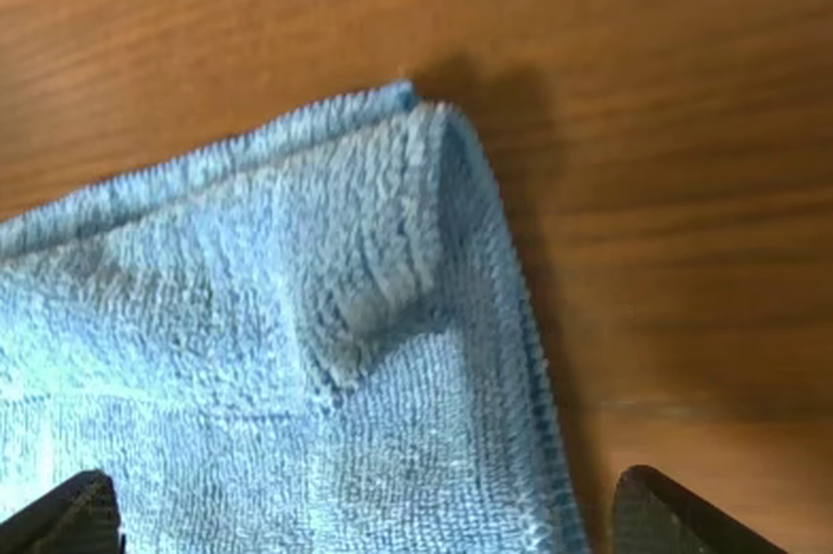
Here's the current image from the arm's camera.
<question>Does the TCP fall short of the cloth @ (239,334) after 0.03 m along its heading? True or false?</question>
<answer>true</answer>
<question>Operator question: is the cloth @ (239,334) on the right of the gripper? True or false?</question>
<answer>false</answer>
